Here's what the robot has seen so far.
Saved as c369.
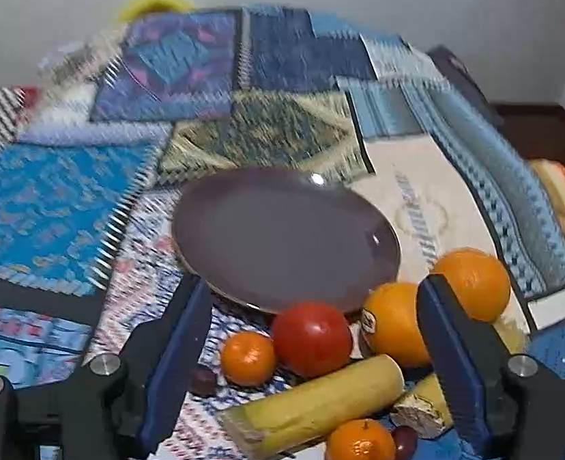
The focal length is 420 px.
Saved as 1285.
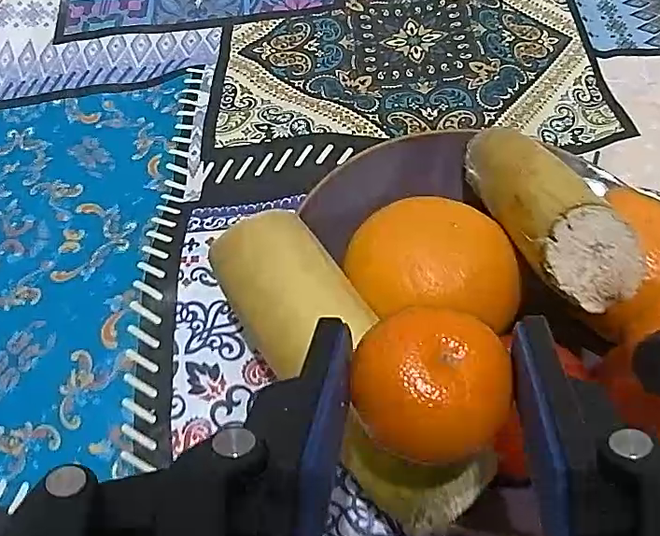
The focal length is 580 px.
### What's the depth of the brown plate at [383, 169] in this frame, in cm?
25.4

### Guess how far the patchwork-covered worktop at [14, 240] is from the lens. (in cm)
25.0

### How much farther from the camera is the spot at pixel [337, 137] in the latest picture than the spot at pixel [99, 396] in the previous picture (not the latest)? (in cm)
20.7

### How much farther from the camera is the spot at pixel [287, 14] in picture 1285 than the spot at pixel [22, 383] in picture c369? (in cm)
12.9

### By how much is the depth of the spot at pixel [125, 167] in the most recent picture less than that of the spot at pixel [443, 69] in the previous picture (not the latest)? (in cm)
123.3

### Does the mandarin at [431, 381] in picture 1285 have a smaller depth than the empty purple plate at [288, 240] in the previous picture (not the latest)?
yes

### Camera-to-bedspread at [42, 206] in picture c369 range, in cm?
36.4

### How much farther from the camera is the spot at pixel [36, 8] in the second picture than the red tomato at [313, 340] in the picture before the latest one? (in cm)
10.0

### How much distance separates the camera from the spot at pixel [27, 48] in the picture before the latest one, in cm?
122.5

